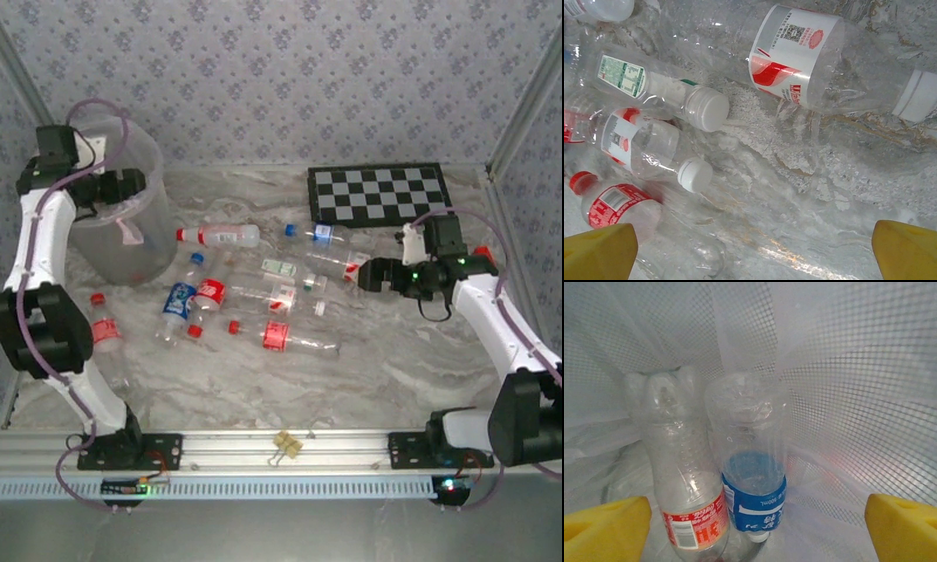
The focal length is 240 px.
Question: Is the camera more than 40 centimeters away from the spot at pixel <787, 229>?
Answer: no

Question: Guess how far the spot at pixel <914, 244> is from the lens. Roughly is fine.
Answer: about 7 centimeters

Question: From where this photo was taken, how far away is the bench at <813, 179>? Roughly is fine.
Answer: about 21 centimeters

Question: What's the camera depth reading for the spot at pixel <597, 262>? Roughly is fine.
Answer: about 7 centimeters

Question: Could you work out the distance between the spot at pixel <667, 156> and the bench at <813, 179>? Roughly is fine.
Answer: about 14 centimeters

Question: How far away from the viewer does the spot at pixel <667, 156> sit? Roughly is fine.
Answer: about 23 centimeters

